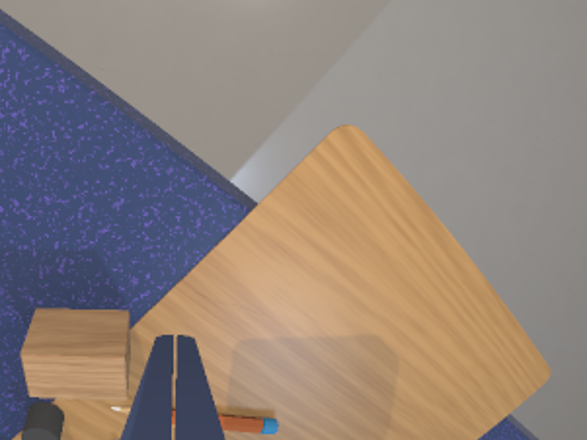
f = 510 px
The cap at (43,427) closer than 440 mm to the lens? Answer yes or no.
yes
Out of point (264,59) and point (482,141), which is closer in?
point (264,59)
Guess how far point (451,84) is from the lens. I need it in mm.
1145 mm
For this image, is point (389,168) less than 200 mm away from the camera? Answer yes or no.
no
